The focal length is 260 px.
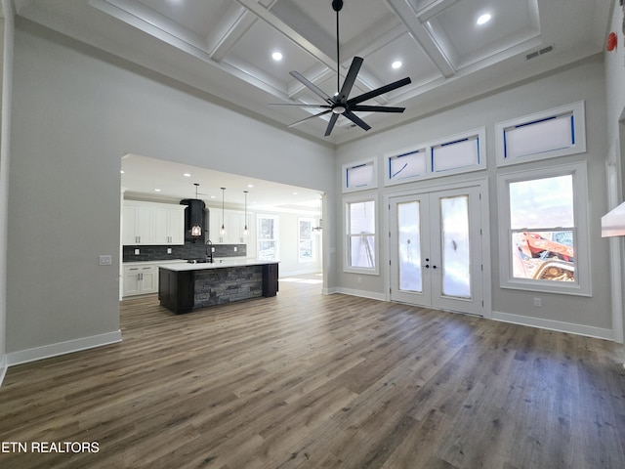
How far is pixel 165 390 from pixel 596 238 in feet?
18.6

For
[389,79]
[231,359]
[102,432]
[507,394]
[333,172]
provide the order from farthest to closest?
1. [333,172]
2. [389,79]
3. [231,359]
4. [507,394]
5. [102,432]

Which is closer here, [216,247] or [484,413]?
[484,413]

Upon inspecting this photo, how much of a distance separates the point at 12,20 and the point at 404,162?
6.17 m

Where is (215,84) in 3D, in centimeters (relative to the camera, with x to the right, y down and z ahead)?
(-165, -254, 434)

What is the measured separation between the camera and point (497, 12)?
335 centimetres

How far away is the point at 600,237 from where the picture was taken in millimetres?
3566

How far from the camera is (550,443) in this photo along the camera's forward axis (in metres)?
1.70

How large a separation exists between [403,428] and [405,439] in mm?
104

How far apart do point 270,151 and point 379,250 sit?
3351mm

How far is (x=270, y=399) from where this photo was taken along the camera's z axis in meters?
2.18

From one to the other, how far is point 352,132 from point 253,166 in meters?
2.70

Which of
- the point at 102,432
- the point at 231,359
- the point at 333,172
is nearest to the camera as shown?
the point at 102,432

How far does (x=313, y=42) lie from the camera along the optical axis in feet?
11.8

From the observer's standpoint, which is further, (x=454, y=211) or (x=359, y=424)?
(x=454, y=211)

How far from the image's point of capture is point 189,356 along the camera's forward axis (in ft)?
9.96

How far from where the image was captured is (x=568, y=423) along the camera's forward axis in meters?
1.88

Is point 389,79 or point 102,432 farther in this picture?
point 389,79

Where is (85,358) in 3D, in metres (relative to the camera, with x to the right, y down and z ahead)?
(-2.66, 1.45, 3.00)

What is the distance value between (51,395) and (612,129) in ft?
21.5

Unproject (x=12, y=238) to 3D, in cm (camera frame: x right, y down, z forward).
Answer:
(-338, 5, 288)

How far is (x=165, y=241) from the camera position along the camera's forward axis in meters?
7.31

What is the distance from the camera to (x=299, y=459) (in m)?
1.56
